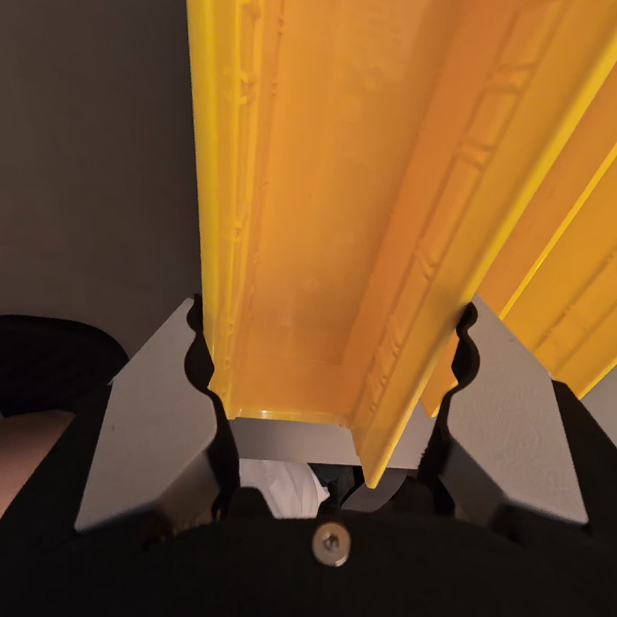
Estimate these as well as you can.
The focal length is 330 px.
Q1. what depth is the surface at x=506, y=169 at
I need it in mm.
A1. 108 millimetres.

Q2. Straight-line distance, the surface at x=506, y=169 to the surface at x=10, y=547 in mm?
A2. 154 millimetres.

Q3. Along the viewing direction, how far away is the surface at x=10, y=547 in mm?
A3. 57 millimetres.

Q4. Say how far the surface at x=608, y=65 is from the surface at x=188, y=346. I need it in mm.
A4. 137 millimetres.

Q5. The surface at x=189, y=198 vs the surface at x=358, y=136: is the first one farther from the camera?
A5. Yes.

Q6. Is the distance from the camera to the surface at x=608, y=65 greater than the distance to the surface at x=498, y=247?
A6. No.

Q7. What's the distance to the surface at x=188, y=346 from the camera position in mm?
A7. 100 millimetres.

